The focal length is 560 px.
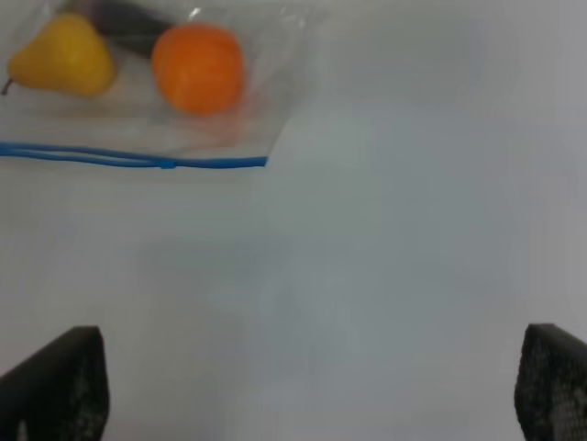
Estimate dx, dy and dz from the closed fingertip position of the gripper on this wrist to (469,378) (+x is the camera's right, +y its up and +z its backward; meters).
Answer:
(0.118, -0.079, -0.270)

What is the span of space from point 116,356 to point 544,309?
32.4 centimetres

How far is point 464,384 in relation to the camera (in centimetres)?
38.9

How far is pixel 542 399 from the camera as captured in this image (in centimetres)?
10.9

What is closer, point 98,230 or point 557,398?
point 557,398

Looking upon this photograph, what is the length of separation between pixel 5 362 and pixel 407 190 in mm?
355

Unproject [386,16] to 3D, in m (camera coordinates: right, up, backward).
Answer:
(0.081, 0.181, -0.500)

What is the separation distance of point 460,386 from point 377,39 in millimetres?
296

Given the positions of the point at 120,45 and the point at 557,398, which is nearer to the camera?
the point at 557,398

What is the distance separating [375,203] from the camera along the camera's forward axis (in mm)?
444

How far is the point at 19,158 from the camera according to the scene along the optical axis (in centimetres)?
52.0

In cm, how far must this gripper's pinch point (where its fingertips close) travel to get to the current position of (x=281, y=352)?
30.8

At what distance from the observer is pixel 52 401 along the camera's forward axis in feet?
0.316

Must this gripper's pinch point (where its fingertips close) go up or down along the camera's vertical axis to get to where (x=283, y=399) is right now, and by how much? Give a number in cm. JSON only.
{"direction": "down", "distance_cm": 10.0}

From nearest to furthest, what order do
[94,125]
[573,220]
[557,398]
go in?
1. [557,398]
2. [573,220]
3. [94,125]

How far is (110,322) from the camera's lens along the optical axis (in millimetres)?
456

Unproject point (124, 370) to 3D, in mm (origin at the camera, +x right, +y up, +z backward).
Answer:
(-134, -117, -441)

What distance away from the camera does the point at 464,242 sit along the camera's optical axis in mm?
421

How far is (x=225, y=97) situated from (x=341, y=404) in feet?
0.840

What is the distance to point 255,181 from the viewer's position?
0.470 meters

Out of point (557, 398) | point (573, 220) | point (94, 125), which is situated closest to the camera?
point (557, 398)

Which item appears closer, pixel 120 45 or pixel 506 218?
pixel 506 218

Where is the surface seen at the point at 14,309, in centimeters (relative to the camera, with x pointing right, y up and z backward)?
(-23.7, -7.4, -47.5)

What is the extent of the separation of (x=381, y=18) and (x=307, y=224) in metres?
0.201

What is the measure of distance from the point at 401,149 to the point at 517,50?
0.421ft

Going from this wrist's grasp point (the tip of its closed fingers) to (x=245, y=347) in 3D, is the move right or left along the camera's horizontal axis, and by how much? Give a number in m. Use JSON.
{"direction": "left", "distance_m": 0.041}

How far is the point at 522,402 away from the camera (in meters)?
0.118
